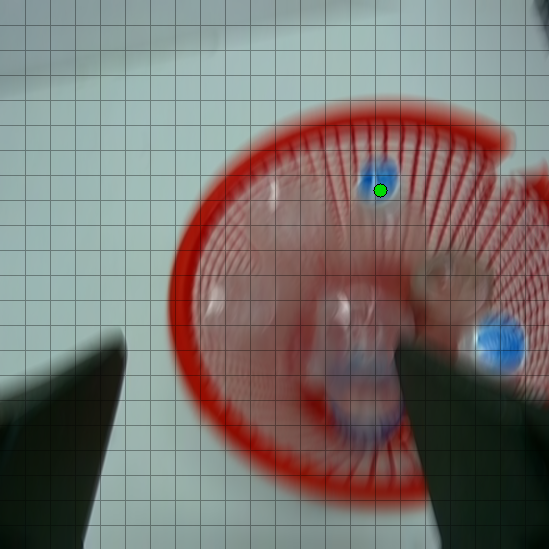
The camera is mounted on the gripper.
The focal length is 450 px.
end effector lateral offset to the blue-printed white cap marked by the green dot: right 3 inches
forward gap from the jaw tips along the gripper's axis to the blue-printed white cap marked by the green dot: 6 inches
